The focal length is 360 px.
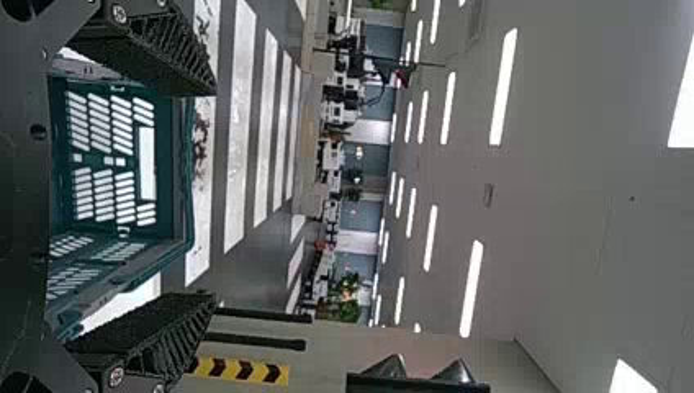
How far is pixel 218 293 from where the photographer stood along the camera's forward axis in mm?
3195

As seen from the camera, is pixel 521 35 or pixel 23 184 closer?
pixel 23 184

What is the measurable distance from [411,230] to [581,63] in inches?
244.53

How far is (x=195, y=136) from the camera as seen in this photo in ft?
7.980

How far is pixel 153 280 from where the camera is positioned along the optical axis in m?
2.035

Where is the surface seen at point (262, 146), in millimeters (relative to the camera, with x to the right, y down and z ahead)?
(-997, -570, 4191)

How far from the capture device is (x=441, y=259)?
19.231 ft

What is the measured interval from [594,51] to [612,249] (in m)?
1.409

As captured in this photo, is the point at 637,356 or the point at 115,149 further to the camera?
the point at 637,356

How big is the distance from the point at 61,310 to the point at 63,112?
0.831 feet

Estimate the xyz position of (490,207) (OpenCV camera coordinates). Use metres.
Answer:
(1.645, 0.142, 4.079)

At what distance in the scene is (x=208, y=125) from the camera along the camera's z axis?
2609 mm

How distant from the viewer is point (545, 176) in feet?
9.683

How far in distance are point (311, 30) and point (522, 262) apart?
200.17 inches

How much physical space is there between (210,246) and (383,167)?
11233 mm

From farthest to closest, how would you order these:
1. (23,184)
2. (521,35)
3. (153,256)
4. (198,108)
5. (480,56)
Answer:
1. (480,56)
2. (521,35)
3. (198,108)
4. (153,256)
5. (23,184)

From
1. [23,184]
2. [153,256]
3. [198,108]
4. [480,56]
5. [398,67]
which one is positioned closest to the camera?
[23,184]

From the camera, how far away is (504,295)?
344.4cm

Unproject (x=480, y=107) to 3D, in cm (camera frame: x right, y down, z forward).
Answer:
(178.5, -117.6, 474.6)

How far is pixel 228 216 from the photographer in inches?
127.63

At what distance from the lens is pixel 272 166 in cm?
480.5

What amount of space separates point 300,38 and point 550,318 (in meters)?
5.227

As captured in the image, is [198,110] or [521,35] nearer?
[198,110]
